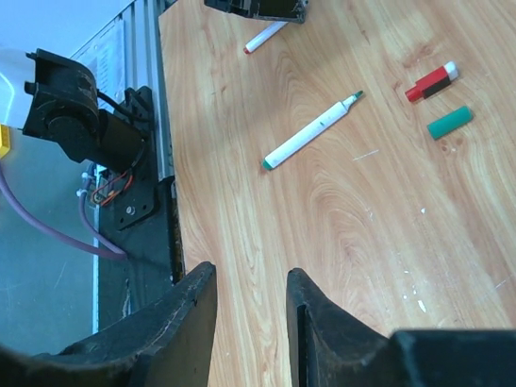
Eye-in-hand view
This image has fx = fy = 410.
Input: sideways offset the green cap near (x=457, y=118) vs gripper
Give it in centimeters. No need to be exact. Leave out the unit. Count left as positive.
Output: -15
Input: Which way should the end effector shift to line up with the slim white marker pen near (x=327, y=118), left or right?
Output: right
Input: How far should the end effector advance along its axis to be level with the green cap near (x=457, y=118) in centimeters? No need to be exact. Leave out the unit.
Output: 17
